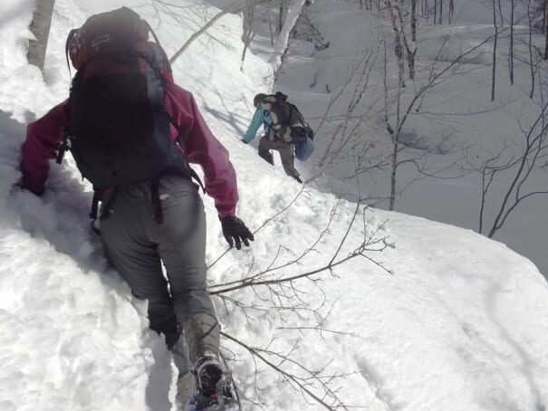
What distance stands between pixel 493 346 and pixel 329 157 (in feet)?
25.9

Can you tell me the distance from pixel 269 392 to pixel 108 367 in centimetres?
83

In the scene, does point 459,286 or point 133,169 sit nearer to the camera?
point 133,169

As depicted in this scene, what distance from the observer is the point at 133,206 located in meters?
2.28

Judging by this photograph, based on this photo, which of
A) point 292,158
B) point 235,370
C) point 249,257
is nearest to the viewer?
point 235,370

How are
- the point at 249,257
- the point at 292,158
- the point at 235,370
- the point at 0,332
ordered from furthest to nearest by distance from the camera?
the point at 292,158 > the point at 249,257 > the point at 235,370 > the point at 0,332

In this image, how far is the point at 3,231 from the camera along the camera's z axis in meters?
2.24

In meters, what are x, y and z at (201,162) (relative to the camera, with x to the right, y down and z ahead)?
(-0.32, -0.19, 2.45)

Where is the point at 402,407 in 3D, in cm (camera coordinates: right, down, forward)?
(70, 110, 322)

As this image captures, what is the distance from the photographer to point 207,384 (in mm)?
2274

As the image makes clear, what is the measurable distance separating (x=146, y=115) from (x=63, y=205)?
2.64ft

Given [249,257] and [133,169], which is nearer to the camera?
[133,169]

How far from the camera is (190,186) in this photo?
2328 mm

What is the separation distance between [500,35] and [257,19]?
978 centimetres

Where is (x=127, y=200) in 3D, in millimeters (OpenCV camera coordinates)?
(-611, -22, 2280)

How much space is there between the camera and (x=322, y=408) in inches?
108

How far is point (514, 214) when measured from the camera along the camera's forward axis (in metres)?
14.6

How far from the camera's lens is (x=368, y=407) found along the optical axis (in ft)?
9.96

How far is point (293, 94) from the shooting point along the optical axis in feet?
63.2

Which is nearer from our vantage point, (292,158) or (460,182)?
(292,158)

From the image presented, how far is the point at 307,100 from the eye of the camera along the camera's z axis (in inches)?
738

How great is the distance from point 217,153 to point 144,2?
28.2ft

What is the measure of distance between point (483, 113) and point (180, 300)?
17.3 m
